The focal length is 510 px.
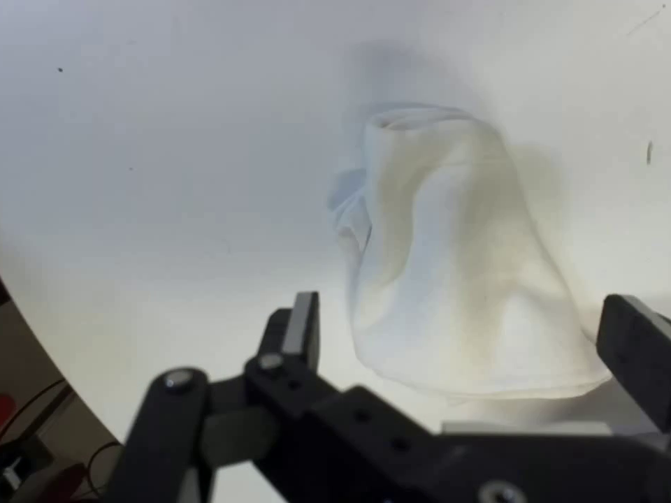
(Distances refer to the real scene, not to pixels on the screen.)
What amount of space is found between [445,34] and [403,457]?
24.7 cm

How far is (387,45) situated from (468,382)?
189mm

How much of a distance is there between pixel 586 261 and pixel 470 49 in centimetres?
14.6

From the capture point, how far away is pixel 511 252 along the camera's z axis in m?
0.291

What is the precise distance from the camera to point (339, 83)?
0.922 feet

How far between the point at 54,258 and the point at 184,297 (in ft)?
0.257

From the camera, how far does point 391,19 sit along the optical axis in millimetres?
271

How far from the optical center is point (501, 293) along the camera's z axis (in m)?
0.289

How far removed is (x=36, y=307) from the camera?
1.061ft

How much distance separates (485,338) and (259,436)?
0.197m

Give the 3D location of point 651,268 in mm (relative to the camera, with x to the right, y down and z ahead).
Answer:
(198, 11, 312)

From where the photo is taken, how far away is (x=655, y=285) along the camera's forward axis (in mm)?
315

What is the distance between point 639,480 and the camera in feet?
0.274

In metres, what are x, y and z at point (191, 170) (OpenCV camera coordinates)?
(-0.082, -0.046, 0.297)

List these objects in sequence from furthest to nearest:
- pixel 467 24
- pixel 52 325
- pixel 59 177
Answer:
pixel 52 325
pixel 59 177
pixel 467 24

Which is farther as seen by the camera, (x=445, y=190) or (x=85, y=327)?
(x=85, y=327)

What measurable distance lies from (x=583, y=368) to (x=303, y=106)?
8.61 inches

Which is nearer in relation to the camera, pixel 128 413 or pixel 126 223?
pixel 126 223

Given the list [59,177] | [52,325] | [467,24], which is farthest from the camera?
[52,325]

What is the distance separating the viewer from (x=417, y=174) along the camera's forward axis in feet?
0.892

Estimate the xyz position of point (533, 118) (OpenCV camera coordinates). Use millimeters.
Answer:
(112, -75, 285)

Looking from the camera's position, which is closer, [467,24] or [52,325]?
[467,24]

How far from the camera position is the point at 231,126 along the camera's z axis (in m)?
0.289
